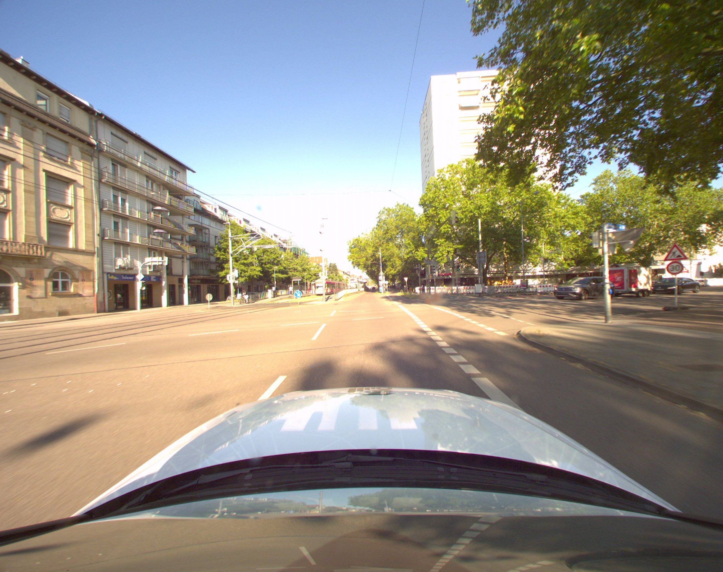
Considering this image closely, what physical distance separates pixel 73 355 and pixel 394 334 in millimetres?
7953

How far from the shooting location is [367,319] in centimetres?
1120

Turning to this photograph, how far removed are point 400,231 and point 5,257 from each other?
61429 millimetres

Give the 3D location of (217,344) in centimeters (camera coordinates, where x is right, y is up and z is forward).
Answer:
(-384, -154, 697)

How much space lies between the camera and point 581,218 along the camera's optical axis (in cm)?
3970

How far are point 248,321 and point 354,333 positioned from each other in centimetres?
611

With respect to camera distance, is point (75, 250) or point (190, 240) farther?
point (190, 240)

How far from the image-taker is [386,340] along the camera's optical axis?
7140 millimetres

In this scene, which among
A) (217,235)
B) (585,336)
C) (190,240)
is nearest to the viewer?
(585,336)

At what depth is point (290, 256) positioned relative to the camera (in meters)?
79.3

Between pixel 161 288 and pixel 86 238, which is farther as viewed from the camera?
pixel 161 288

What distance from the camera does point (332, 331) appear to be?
28.7 feet

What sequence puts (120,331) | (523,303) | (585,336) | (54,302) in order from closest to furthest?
(585,336) < (120,331) < (523,303) < (54,302)

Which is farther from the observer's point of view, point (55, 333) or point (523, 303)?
point (523, 303)

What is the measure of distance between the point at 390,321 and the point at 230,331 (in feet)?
18.5

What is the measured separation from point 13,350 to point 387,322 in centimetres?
1064

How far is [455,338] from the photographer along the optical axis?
743 centimetres

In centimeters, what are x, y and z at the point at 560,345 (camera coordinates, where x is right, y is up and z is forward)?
(418, -130, 584)

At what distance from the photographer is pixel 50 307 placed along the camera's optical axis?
70.3 ft

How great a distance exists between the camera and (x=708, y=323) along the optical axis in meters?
8.02

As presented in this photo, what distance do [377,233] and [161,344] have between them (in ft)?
214

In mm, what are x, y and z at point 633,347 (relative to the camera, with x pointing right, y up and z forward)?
(5340, -1246, 5404)

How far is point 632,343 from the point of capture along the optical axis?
18.9 feet
